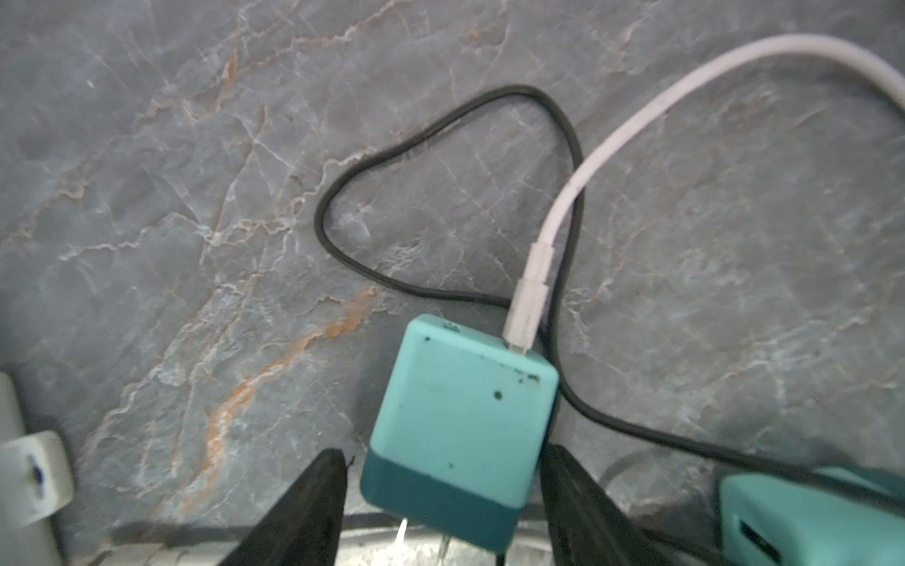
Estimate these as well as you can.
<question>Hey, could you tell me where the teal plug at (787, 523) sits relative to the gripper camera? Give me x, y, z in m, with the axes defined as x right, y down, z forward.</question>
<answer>(0.084, 0.055, 0.076)</answer>
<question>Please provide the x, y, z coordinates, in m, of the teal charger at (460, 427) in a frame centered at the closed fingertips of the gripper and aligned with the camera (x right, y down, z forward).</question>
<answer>(0.005, -0.017, -0.018)</answer>
